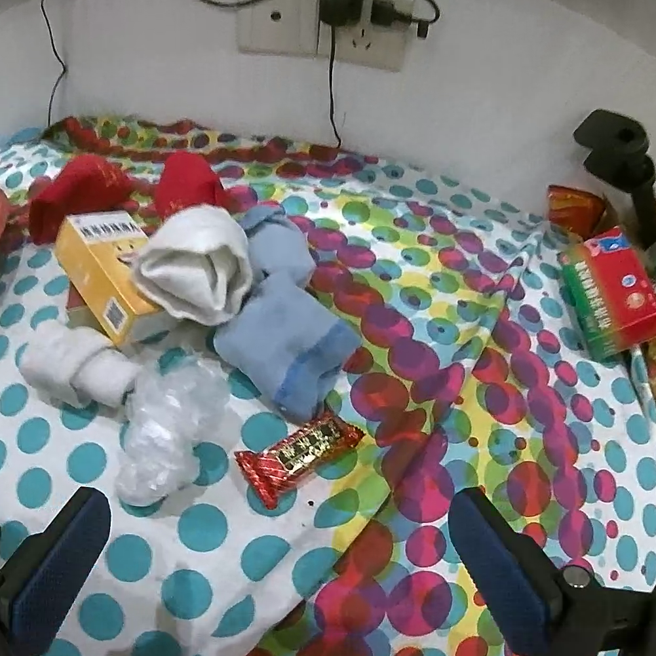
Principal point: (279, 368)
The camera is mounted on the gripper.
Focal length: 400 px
Question: Determine the 3D coordinates of the sock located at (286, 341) in the camera frame, defined as x right, y down, z forward, and express them in millimetres.
Answer: (3, -17, 207)

